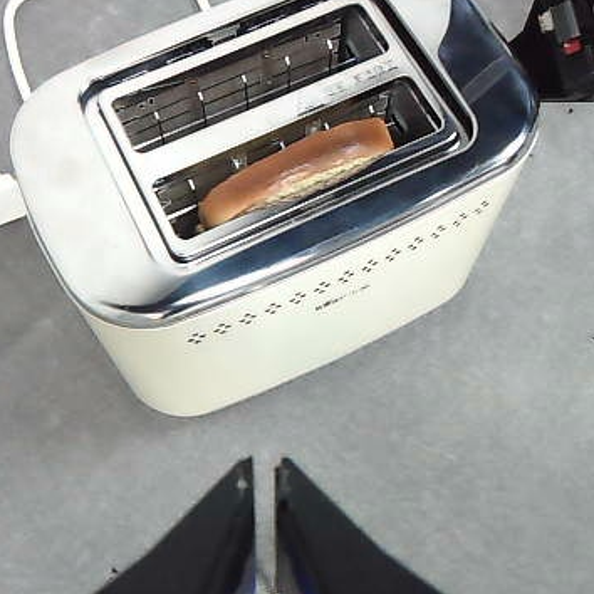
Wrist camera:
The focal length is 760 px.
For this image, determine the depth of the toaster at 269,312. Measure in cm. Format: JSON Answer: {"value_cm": 37.5}
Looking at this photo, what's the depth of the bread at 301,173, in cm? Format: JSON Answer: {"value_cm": 35.6}
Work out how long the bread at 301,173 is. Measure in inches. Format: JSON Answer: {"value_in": 4.0}
